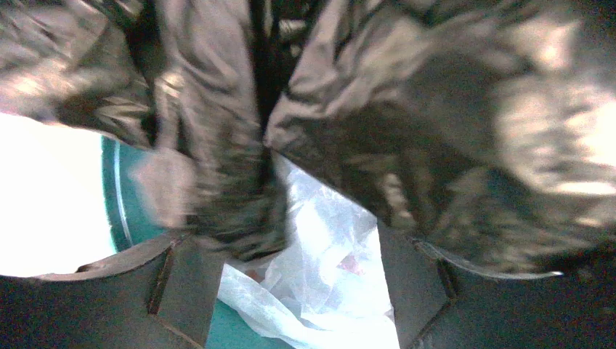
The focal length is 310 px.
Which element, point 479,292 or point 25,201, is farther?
point 25,201

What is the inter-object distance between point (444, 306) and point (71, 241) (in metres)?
0.42

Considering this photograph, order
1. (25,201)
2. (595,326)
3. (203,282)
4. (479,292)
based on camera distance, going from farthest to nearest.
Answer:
(25,201) → (203,282) → (479,292) → (595,326)

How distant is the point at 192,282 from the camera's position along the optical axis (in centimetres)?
10.2

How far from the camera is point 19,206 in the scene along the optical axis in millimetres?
353

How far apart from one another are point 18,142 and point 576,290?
430 mm

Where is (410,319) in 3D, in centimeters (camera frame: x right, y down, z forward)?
(3.4, 4.8, 10.4)

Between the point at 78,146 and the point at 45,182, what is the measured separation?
2.13 inches

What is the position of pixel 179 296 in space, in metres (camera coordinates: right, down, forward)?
(-0.038, 0.036, 0.093)

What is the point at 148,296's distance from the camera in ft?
0.24

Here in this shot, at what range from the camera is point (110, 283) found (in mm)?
61

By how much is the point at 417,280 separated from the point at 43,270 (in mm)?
424

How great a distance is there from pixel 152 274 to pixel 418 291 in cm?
7.5

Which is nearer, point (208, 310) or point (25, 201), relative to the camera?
point (208, 310)

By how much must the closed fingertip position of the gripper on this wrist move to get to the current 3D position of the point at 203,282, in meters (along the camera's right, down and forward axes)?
(-0.035, 0.021, -0.036)

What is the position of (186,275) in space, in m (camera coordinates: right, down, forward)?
(-0.038, 0.031, 0.098)

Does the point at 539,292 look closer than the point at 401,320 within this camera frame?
Yes

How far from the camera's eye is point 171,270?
8.7 cm

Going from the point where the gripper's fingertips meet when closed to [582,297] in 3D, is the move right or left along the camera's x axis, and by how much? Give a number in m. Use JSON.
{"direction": "right", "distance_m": 0.041}

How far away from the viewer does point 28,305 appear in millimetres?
46

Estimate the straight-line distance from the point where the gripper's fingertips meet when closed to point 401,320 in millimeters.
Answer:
62

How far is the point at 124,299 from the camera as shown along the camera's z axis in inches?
2.55

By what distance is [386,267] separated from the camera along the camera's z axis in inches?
5.33

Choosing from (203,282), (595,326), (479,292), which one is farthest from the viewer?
(203,282)

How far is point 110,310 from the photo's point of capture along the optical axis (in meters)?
0.06

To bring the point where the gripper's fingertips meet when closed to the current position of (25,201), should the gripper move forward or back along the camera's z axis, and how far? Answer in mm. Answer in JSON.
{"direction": "forward", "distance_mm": 207}

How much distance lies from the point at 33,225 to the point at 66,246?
0.04 metres
